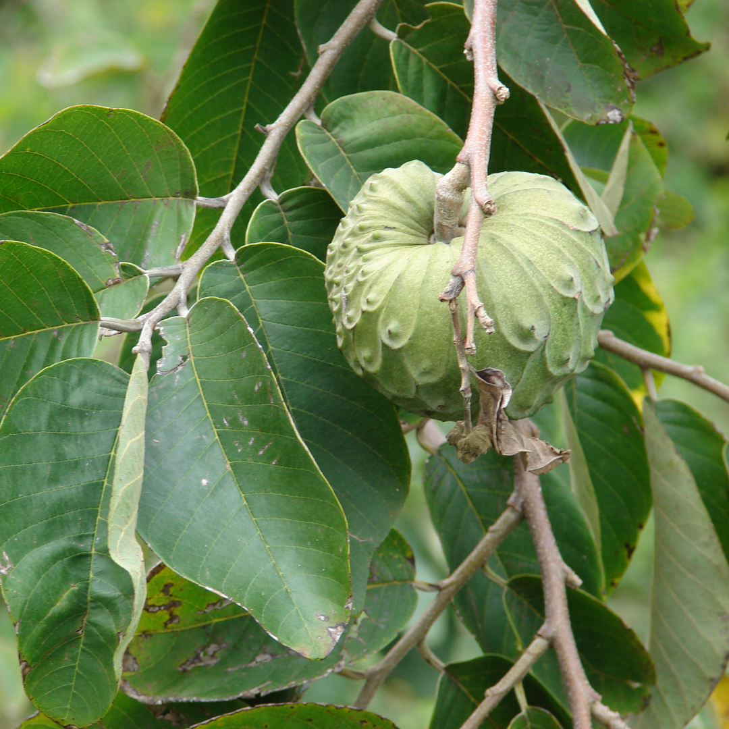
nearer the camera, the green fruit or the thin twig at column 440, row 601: The green fruit.
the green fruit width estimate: 4in.
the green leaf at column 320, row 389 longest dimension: 6in.
